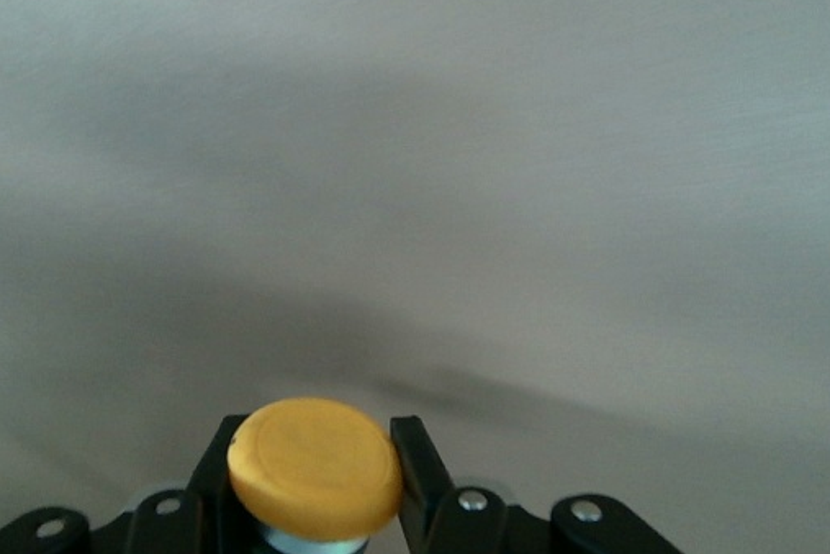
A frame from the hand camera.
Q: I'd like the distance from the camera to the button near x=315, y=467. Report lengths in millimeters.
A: approximately 131 mm
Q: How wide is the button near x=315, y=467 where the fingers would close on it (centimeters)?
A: approximately 4 cm
